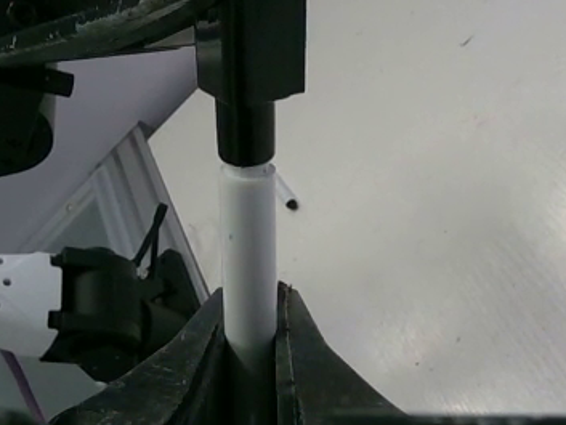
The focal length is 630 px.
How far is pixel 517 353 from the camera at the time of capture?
1.300ft

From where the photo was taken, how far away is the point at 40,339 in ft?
1.428

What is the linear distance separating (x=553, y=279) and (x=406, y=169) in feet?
0.481

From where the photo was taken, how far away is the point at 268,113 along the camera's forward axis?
0.300ft

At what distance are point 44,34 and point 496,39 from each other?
0.447 m

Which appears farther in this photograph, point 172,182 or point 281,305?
point 172,182

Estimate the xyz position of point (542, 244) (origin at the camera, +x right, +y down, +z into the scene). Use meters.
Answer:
(0.171, 0.021, 0.413)

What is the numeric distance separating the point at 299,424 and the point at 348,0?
587 millimetres

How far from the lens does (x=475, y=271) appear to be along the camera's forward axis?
1.422ft

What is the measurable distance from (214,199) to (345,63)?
0.594 feet

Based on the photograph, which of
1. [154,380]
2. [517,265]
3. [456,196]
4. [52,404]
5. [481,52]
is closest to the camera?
[154,380]

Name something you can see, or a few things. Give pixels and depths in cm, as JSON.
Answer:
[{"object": "black pen cap", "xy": [249, 132], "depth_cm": 9.1}]

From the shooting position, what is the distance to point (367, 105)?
548mm

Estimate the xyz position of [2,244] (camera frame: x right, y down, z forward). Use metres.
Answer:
(-0.354, 0.041, 0.788)

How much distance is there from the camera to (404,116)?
520 mm

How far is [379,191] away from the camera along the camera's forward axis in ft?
1.662

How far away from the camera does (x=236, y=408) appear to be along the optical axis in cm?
11.4

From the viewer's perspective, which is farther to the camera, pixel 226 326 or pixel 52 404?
pixel 52 404
